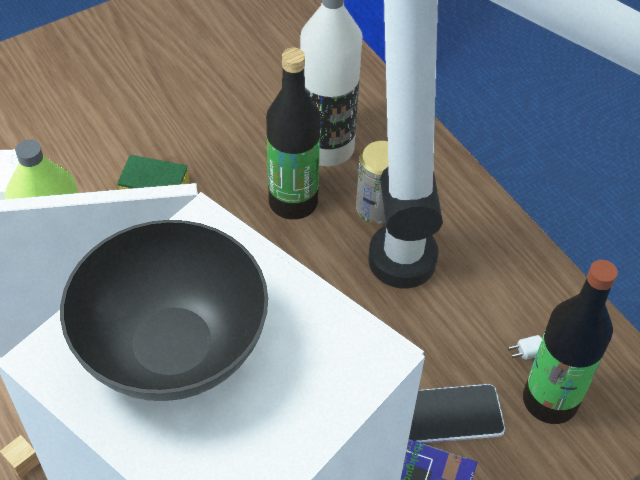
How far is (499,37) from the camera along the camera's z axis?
9.004 feet

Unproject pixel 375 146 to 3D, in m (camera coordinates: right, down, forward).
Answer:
(0.080, -0.135, 1.521)

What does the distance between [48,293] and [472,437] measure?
60.0 centimetres

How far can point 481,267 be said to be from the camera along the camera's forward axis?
1.55 metres

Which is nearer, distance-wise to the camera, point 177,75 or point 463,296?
point 463,296

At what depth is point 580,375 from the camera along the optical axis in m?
1.29

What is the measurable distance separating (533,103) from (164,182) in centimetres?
130.2

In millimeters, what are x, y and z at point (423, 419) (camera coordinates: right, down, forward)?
(137, 237, 1388)

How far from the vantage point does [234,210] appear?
1.60 m

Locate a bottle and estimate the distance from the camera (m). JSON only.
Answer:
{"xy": [293, 143], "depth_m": 1.455}

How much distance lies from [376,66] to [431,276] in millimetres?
442

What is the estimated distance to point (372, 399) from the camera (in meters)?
0.85

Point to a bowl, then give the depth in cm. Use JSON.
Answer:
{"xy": [164, 309], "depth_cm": 89.5}

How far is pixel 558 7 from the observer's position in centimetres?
109.7

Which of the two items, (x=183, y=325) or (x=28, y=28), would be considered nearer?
(x=183, y=325)

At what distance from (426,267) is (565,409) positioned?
0.28m

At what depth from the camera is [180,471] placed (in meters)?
0.81

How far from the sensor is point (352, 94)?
5.088 ft

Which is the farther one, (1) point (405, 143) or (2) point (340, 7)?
(2) point (340, 7)
